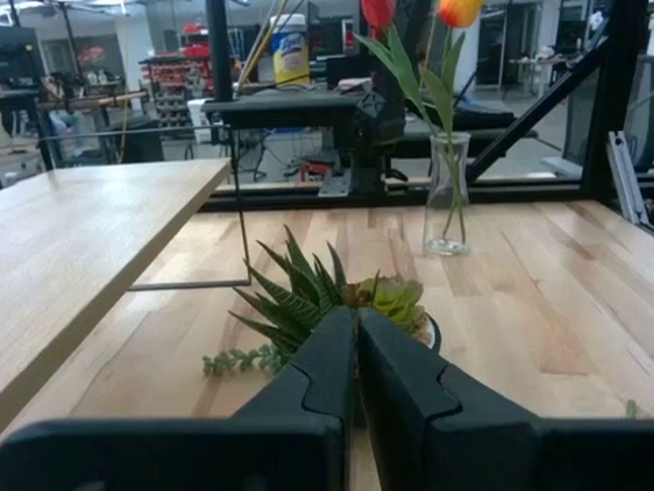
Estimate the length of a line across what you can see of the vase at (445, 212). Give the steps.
Real size ≈ 14.9 cm
Opposite edges: (445, 254), (447, 138)
Size in the image = √((447 - 445)² + (254 - 138)²) = 116 px
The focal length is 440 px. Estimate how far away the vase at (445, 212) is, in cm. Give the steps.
Distance = focal length · real size / size in the image = 440 · 14.9 / 116 = 56.5 cm
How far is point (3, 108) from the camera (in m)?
3.159
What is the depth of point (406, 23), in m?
0.601
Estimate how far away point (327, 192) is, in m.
0.810
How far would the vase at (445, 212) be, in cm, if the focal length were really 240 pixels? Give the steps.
Distance = focal length · real size / size in the image = 240 · 14.9 / 116 = 30.8 cm
